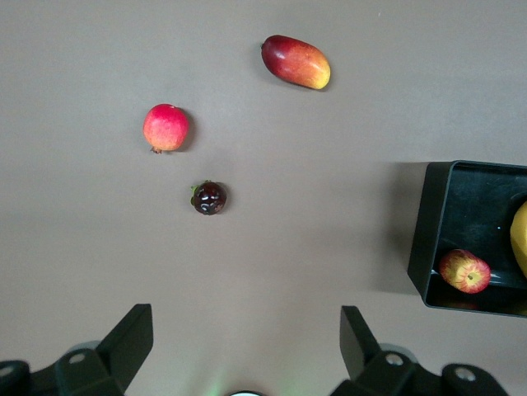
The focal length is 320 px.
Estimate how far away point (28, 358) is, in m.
0.71
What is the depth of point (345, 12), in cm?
53.5
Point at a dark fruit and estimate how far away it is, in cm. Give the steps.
Position in the image: (209, 198)
Opposite edges: (192, 195), (226, 200)
Apparent span = sqrt((226 - 192)**2 + (200 - 195)**2) = 34 px
Physical span ~ 6.0 cm
Distance from the camera = focal length * physical span / apparent span = 320 * 6.0 / 34 = 56.5 cm
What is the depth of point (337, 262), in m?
0.62
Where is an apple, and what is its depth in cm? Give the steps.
Position in the image: (462, 270)
Opposite edges: (454, 287), (475, 255)
Apparent span = sqrt((475 - 454)**2 + (287 - 255)**2) = 38 px
Physical span ~ 6.6 cm
Distance from the camera = focal length * physical span / apparent span = 320 * 6.6 / 38 = 55.6 cm
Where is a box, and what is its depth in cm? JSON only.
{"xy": [471, 200], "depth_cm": 58.3}
